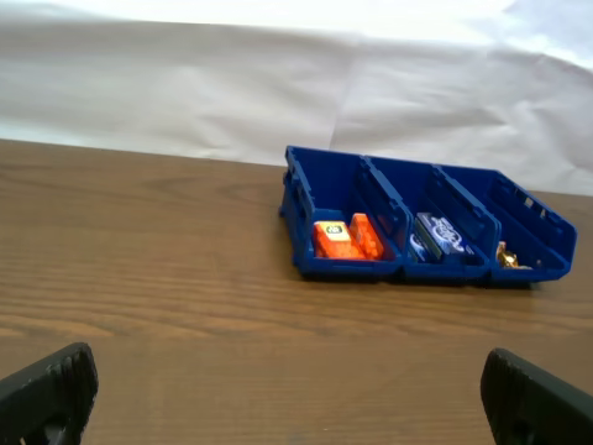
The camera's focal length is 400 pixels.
L/R of the orange candies at (341, 237) w.r.t. gripper: right
the orange candies at (341, 237) distance from lens: 422 millimeters
